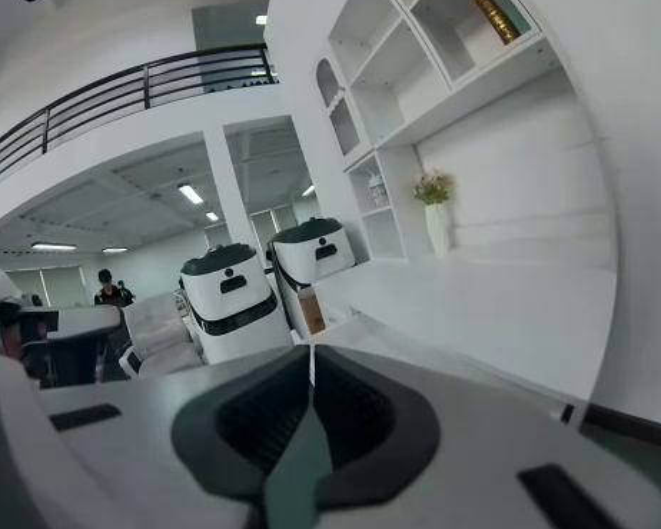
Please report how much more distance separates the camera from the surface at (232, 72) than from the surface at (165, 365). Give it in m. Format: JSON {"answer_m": 0.71}
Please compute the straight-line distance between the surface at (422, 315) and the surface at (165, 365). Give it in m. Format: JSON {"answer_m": 1.66}
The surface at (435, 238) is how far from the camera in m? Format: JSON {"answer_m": 0.87}
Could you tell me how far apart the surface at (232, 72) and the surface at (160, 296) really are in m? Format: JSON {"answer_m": 2.78}
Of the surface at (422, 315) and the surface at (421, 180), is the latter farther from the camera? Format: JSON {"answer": true}
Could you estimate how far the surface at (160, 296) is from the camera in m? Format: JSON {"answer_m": 1.53}
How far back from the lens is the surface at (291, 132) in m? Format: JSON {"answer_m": 2.67}
